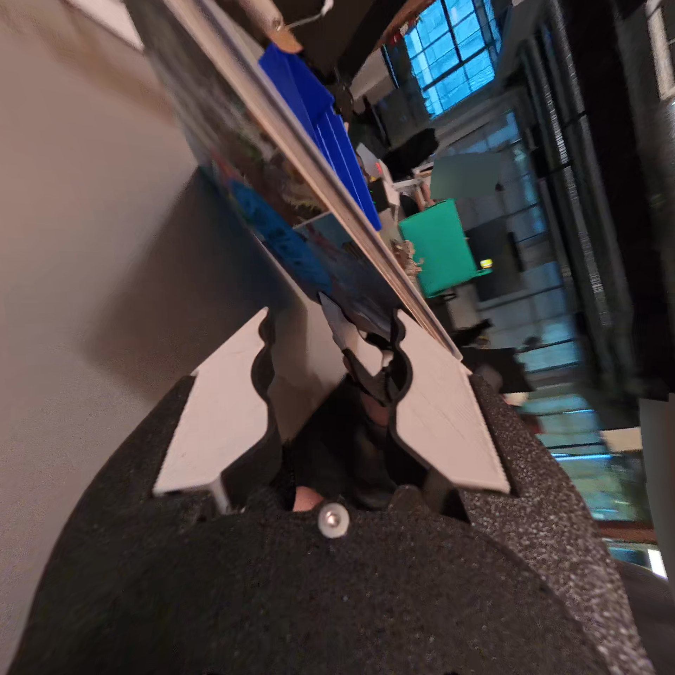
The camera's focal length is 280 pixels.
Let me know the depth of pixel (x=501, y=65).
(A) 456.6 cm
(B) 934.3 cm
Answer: (A)
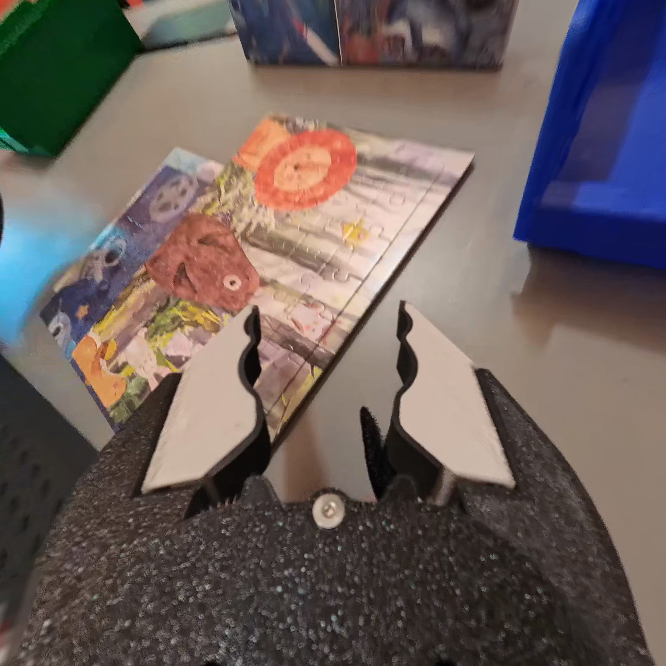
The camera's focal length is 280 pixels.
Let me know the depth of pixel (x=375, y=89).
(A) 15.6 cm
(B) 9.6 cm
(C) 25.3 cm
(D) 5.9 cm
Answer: (C)
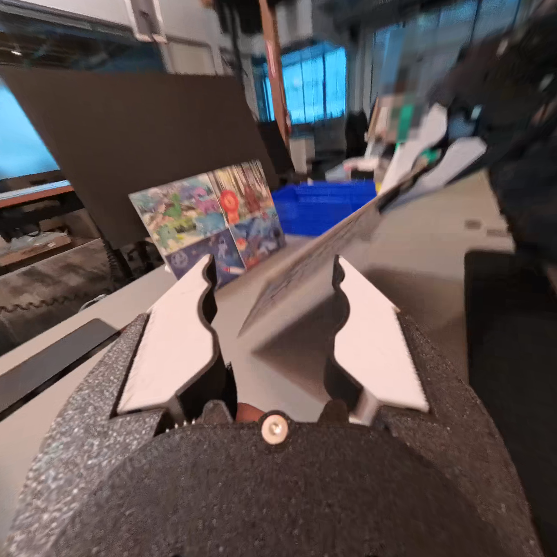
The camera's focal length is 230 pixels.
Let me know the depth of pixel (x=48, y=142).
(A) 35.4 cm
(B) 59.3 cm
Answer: (A)
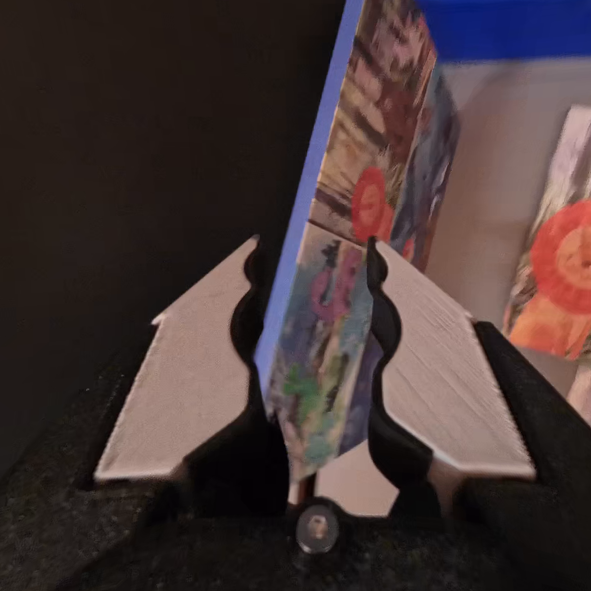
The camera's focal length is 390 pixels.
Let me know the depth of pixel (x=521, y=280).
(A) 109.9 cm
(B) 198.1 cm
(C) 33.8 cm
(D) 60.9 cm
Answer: (C)
